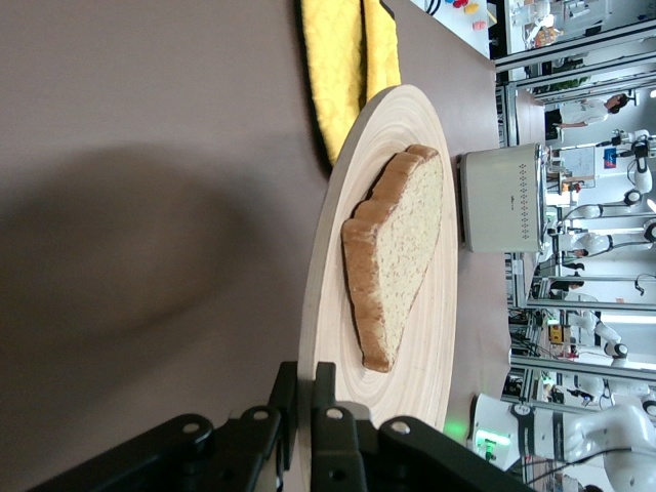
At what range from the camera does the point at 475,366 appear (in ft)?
3.61

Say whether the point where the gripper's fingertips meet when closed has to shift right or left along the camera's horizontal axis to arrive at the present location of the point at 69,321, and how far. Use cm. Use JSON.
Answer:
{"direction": "left", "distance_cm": 13.4}

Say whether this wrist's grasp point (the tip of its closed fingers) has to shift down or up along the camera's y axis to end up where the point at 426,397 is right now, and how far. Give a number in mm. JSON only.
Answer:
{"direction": "down", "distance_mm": 63}

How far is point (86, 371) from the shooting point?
22.3 cm

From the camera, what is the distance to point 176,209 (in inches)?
10.94

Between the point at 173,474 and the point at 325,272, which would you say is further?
the point at 325,272

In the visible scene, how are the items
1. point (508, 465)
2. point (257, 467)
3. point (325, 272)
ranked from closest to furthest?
point (257, 467), point (325, 272), point (508, 465)

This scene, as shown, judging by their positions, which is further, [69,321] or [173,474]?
[69,321]

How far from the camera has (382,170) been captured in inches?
9.71

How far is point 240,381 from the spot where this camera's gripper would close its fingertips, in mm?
180

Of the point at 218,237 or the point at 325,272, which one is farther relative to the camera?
the point at 218,237

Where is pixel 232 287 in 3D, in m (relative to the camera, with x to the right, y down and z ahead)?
(-0.080, 0.030, 0.321)

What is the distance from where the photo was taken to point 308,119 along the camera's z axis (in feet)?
1.37

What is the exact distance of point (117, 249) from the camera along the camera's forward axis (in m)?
0.24

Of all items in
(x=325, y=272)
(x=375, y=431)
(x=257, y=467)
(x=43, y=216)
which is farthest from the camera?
(x=43, y=216)

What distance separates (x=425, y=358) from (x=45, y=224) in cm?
28.6

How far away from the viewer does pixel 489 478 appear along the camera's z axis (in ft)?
0.30

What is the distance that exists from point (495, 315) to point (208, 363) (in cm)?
128.4

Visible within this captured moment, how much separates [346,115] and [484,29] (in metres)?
1.20

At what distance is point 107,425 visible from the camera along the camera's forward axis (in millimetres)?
232

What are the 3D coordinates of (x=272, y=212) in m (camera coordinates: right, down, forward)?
(-0.054, -0.035, 0.365)

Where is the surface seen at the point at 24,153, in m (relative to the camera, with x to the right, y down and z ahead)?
(-0.156, -0.049, 0.200)

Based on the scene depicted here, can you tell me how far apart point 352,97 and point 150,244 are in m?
0.31

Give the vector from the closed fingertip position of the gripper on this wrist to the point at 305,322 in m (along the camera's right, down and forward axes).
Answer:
(0.001, -0.035, -0.013)

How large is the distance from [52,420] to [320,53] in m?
0.38

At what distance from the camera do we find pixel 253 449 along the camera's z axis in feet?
0.32

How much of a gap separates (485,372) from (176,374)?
44.83 inches
